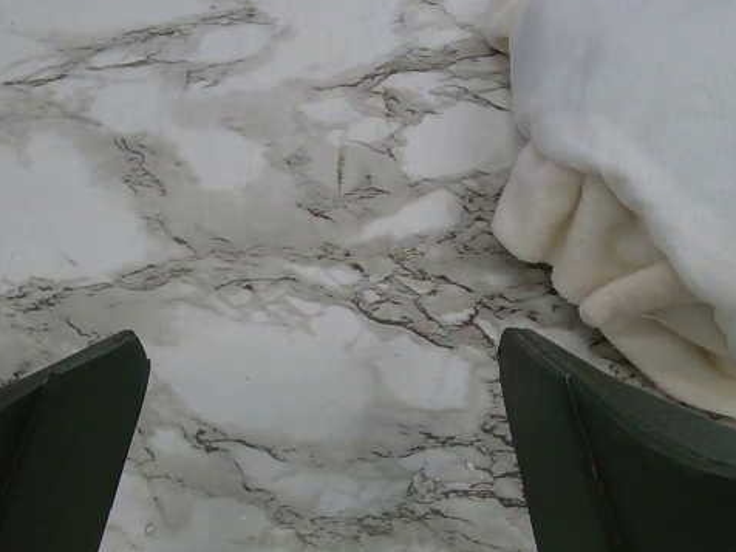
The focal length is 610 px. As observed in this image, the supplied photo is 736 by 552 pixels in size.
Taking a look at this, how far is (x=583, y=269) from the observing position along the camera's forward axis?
0.189 metres

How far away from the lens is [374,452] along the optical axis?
19.1 cm

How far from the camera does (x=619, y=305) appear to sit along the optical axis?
18.0cm

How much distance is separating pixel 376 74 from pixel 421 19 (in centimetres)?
4.3

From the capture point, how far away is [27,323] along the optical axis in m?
0.217

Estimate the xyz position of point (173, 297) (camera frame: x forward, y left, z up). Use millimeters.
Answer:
(220, 71, -8)

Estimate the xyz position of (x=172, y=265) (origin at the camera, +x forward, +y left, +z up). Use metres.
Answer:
(0.227, 0.074, 0.004)

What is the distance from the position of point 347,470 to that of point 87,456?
0.091 m

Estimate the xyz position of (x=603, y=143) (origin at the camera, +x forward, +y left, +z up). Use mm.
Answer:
(176, -68, 38)

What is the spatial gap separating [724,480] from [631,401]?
34mm

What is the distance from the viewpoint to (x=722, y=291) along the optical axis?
162 millimetres

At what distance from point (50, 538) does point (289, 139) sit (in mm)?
187

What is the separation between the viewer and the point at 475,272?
0.221 metres

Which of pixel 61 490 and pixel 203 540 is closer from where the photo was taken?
pixel 61 490

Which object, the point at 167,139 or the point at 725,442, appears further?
the point at 167,139

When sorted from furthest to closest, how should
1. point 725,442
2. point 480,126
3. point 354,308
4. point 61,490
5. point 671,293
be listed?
point 480,126 → point 354,308 → point 671,293 → point 61,490 → point 725,442

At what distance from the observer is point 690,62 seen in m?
0.178

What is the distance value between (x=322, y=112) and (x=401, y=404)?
0.440 ft

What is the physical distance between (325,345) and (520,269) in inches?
2.96

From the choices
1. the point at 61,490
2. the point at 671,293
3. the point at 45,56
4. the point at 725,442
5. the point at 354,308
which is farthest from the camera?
the point at 45,56

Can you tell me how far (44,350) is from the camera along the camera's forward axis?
0.212m

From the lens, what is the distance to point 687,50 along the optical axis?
18.0 centimetres
